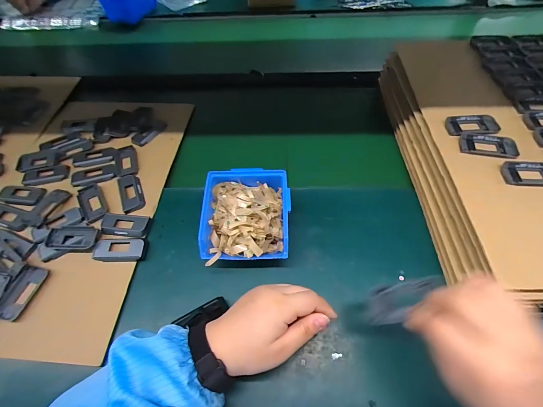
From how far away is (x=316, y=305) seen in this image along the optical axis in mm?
298

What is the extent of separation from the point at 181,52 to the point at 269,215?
1.858ft

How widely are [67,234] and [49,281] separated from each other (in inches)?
2.69

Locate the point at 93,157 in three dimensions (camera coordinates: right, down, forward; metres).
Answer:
(-0.312, -0.081, 0.493)

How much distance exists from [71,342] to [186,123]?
48.6 cm

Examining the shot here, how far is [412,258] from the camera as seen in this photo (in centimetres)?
41.6

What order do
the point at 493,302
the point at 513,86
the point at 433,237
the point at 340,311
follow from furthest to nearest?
the point at 513,86 → the point at 433,237 → the point at 340,311 → the point at 493,302

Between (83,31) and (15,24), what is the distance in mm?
166

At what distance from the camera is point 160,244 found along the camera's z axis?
0.434 m

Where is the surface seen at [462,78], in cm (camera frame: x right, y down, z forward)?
(34.6, -22.6, 50.8)

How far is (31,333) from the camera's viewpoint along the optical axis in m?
0.445

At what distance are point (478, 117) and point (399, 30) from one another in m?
0.545

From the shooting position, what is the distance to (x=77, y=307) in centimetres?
49.6

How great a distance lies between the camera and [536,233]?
0.338 meters

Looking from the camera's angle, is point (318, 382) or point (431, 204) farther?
point (431, 204)

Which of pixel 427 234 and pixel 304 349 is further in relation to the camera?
pixel 427 234

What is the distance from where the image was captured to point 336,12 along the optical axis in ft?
2.666

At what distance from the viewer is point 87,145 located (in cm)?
51.0

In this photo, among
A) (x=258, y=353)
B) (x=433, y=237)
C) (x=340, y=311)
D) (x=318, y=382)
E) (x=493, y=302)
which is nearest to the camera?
(x=493, y=302)

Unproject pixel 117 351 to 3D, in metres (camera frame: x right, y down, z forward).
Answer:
(-0.155, 0.149, 0.282)

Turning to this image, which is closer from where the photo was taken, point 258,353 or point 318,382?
point 258,353

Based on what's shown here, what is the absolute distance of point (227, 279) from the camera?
41.3 centimetres

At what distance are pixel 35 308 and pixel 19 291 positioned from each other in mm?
33
